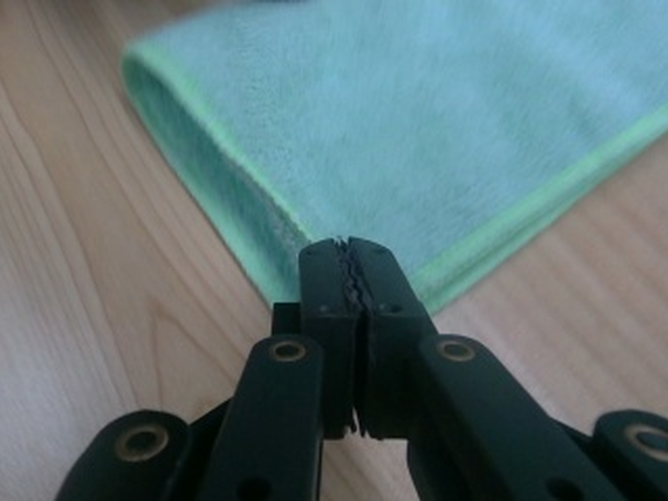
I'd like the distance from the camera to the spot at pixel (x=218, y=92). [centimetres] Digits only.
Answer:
13.9
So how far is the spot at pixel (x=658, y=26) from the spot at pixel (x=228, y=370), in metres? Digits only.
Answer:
0.195
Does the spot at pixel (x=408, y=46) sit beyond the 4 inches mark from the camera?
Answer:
yes
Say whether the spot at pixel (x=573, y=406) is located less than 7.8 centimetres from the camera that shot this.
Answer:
no
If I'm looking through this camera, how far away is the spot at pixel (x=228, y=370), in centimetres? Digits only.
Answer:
12.0
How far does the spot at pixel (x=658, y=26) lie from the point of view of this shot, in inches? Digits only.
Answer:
6.9
